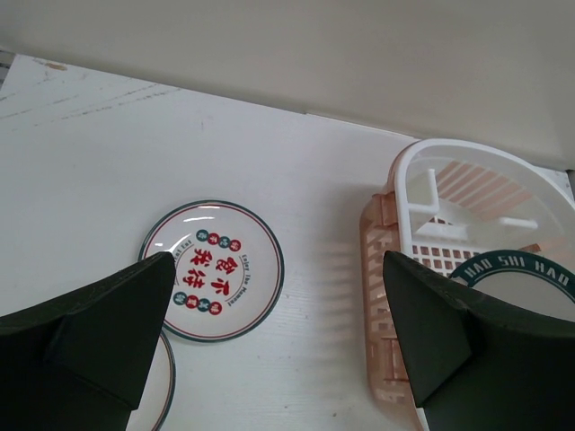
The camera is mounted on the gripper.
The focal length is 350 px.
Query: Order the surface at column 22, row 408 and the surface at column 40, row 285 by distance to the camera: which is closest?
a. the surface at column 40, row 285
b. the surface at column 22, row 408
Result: b
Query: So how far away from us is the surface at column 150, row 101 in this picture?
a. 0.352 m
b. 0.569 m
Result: b
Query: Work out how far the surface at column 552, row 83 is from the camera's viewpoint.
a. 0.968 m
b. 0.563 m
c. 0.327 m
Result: b
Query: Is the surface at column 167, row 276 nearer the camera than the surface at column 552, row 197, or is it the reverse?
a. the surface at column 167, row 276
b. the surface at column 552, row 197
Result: a
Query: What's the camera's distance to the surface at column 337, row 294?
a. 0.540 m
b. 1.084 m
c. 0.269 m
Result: a
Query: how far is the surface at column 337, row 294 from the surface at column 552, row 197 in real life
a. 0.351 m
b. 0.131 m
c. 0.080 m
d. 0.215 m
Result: a
